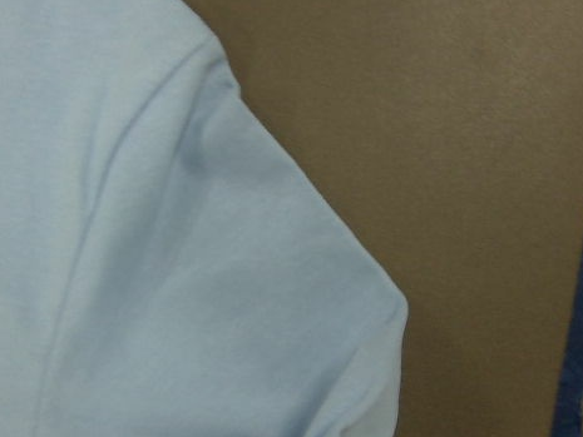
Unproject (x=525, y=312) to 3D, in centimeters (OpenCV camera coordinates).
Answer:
(8.1, 3.3, 21.0)

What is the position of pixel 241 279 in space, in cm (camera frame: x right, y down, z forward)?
(-1.9, 2.3, 21.4)

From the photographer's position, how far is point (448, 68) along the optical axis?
222 millimetres

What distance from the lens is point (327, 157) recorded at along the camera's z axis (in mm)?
220

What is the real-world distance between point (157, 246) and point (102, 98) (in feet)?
0.21

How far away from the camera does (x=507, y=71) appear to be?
0.22 m

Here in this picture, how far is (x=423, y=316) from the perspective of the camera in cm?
21.1

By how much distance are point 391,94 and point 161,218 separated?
9.9 cm

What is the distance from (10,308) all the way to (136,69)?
0.10m

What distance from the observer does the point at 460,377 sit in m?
0.21

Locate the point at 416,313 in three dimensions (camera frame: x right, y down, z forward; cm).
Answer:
(4.4, 3.4, 21.1)

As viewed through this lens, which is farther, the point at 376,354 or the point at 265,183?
the point at 265,183

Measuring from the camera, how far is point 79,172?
0.22 meters

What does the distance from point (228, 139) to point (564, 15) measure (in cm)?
13.6

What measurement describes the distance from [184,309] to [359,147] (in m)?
0.09

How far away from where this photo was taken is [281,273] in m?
0.21

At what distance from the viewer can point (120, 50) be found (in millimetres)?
228

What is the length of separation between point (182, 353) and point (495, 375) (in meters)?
0.11

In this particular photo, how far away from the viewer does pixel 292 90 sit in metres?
0.22

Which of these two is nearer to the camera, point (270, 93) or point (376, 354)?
point (376, 354)
